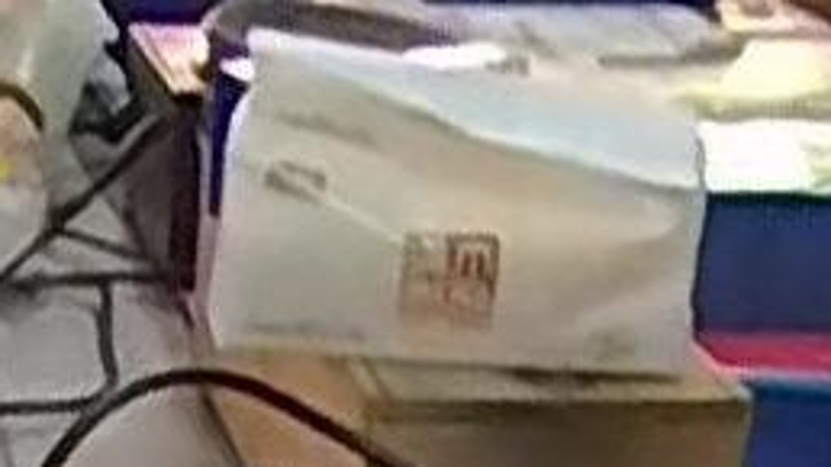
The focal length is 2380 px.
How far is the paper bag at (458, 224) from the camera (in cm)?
77.2
